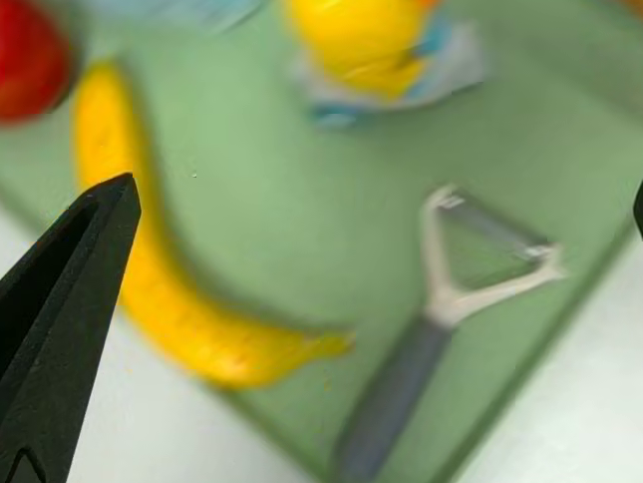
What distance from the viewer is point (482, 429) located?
11.81 inches

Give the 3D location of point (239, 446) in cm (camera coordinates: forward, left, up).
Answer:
(32.5, 4.0, -10.2)

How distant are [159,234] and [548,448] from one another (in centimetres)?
21.1

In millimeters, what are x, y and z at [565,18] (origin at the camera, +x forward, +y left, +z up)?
(309, -119, 109)

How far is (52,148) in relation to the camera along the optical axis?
1.191ft

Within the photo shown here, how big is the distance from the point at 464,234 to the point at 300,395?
0.112 meters

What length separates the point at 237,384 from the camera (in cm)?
30.6

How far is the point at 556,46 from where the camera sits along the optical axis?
12.17 inches

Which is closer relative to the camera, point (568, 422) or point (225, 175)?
point (568, 422)

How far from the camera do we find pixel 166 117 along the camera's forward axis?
350 millimetres

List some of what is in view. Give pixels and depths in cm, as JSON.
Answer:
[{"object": "peeler", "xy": [445, 306], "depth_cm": 30.7}]

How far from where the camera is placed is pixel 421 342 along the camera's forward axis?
0.984 feet

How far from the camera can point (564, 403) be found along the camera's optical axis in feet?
0.967

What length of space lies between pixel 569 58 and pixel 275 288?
0.183 meters

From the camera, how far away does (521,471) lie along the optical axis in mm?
296

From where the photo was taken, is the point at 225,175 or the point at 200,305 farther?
the point at 225,175

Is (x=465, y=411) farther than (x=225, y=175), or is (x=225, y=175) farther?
(x=225, y=175)

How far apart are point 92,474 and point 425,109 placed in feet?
0.833
